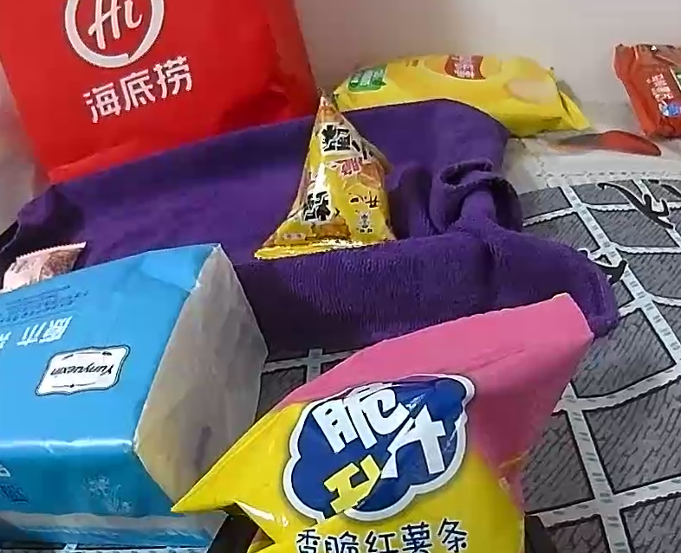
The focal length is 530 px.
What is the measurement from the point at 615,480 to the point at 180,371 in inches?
4.77

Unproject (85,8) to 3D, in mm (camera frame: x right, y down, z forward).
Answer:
(-187, -208, 328)

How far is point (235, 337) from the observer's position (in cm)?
17.0

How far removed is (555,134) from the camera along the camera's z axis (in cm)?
35.5

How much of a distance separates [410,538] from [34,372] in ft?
0.37

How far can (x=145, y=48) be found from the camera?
347mm

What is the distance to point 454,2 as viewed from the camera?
1.344ft

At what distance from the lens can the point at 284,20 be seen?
1.221 feet

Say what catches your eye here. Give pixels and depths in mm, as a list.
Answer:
- paper bag (147, 3): 326 mm
- chip bag (398, 522): 81 mm

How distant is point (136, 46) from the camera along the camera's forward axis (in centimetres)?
34.5

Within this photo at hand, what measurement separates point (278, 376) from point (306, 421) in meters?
0.10

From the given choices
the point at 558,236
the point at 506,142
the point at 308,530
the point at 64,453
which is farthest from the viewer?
the point at 506,142

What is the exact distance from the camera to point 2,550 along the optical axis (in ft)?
0.48

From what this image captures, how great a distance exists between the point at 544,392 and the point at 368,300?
9.2 cm

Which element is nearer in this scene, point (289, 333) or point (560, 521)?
point (560, 521)

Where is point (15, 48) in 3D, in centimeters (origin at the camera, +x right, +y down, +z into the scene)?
(-25.8, -19.7, 34.3)

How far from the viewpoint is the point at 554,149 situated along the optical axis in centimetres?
33.0

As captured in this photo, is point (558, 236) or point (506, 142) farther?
point (506, 142)
